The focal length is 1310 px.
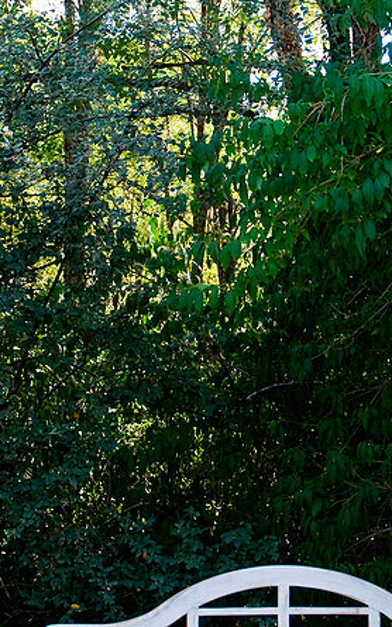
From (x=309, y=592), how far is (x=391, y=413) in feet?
2.57

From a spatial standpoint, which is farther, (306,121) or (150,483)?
(150,483)

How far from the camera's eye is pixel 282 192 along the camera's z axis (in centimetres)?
426

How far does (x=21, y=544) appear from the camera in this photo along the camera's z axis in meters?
5.18

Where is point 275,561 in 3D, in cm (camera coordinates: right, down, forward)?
(31, 94, 510)

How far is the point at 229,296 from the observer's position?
180 inches

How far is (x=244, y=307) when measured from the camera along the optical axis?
5.19 meters

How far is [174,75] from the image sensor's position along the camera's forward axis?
574 cm

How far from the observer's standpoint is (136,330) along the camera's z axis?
5.10 metres

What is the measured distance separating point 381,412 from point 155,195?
47.4 inches

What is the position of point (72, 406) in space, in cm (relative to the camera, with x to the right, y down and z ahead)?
(-49, 37, 524)

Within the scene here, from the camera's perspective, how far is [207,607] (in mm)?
4924

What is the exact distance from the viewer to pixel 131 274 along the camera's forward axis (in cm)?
517

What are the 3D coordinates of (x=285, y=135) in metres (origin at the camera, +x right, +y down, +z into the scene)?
(0.28, -0.56, 4.10)

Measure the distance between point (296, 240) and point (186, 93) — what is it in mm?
1097

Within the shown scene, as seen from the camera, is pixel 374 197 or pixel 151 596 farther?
pixel 151 596

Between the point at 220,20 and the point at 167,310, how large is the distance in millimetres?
1342

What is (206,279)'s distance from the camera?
20.0 feet

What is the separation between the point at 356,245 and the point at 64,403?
4.86 feet

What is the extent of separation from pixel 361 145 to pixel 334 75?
0.26 metres
